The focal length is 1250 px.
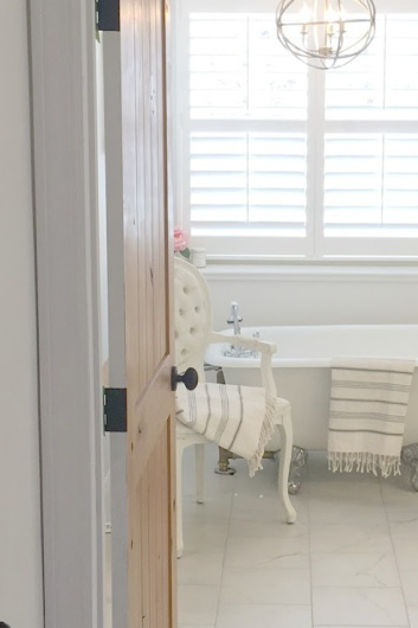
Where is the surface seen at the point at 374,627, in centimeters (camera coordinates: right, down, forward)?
(58, 110, 438)

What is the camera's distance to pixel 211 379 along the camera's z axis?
6435 millimetres

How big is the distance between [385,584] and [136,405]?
230 cm

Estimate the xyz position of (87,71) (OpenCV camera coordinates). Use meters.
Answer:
(-0.24, -0.47, 2.45)

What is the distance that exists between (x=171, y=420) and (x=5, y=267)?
127 centimetres

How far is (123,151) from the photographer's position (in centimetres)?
265

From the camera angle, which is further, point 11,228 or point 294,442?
point 294,442

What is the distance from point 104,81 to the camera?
2.63 m

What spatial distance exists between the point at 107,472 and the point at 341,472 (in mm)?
3485

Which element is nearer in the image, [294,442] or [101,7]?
[101,7]

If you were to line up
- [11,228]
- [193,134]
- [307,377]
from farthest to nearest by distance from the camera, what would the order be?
[193,134] → [307,377] → [11,228]

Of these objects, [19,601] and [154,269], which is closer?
[19,601]

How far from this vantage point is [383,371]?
564 centimetres

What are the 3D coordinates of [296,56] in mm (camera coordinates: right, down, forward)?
(436, -1281, 6260)

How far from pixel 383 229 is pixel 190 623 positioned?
3.05 meters

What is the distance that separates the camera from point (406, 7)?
21.9 feet

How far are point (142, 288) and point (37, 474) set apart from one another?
60 centimetres

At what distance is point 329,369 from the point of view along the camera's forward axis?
5.72 m

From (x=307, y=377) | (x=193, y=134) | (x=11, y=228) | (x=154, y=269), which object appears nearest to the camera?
(x=11, y=228)

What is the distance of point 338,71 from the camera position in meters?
6.75

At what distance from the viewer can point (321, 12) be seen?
633 cm

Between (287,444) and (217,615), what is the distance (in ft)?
4.06

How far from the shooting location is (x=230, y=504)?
5.77m
